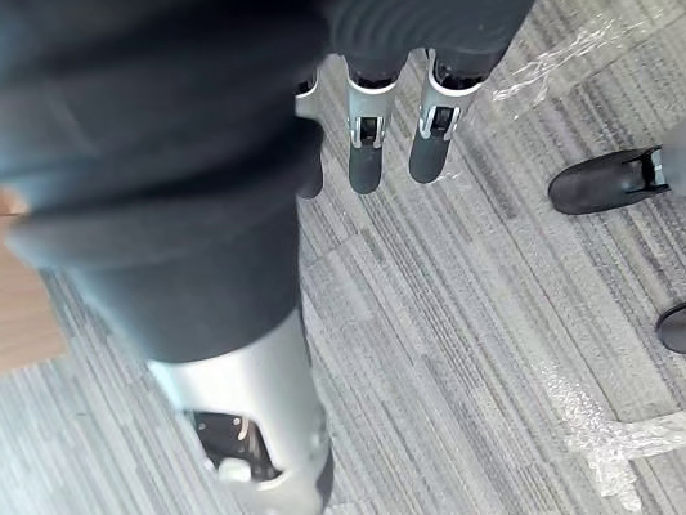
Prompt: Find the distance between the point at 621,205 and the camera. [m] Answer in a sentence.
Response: The point at 621,205 sits about 0.512 metres away.

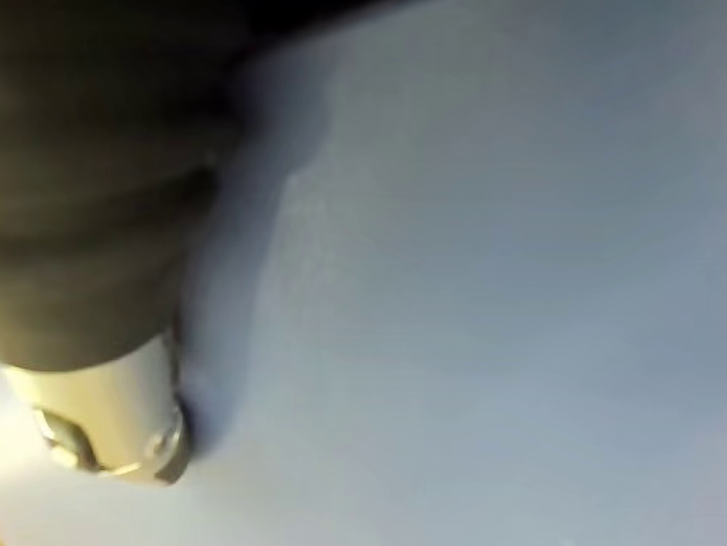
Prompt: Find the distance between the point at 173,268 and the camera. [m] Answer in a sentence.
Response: The point at 173,268 sits about 0.066 metres away.

